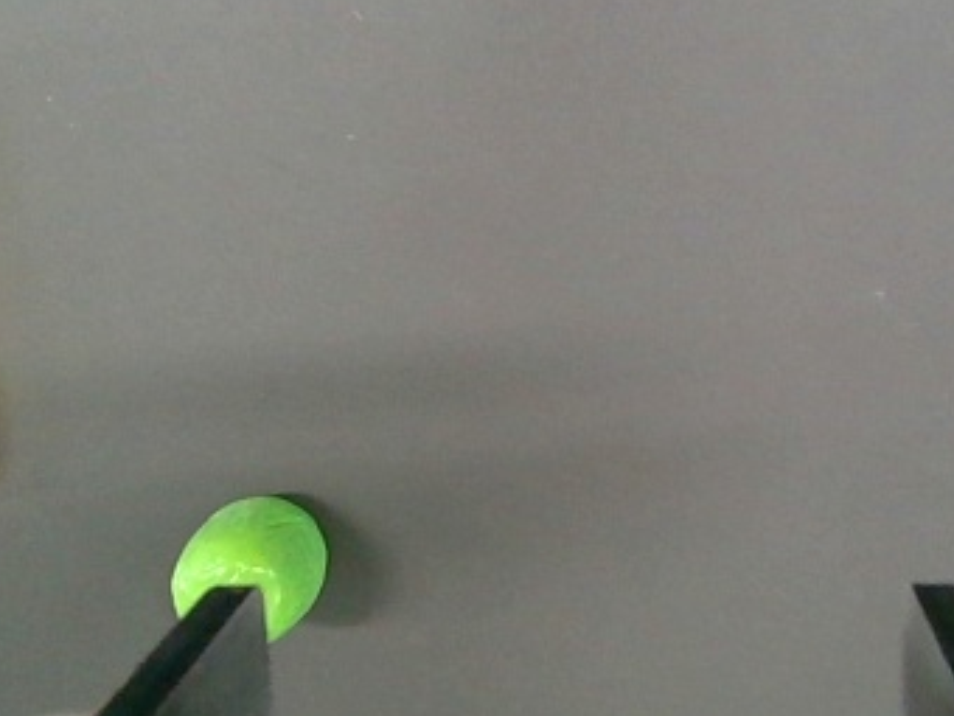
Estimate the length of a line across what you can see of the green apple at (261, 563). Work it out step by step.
Physical size ≈ 7.5 cm
Opposite edges: (187, 542), (324, 582)
Size in pixels = √((324 − 187)² + (582 − 542)²) = 143 px
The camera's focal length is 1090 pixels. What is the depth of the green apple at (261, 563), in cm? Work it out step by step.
Depth = focal length × physical size / size in pixels = 1090 × 7.5 / 143 = 57.2 cm
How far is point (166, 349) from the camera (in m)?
0.602
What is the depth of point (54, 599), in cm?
63.4
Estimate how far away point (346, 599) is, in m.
0.626
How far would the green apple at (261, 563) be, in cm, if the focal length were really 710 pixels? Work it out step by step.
Depth = focal length × physical size / size in pixels = 710 × 7.5 / 143 = 37.2 cm
